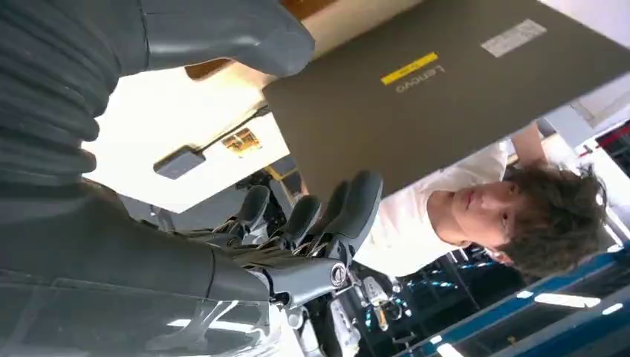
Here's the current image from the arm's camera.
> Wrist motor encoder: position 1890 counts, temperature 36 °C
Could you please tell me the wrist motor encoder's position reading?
1890 counts
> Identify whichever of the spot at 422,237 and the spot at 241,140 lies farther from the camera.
The spot at 422,237
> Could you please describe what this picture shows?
A dark robotic hand is in the foreground, with a person in a white top behind a Lenovo laptop and a pale table with a small dark box and cable on it.
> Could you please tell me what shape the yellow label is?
A thin rectangle
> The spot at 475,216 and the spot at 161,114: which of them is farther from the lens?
The spot at 475,216
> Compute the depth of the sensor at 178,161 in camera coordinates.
51.8 cm
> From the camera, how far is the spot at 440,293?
542.3 cm
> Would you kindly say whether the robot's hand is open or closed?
The robot's hand is open.
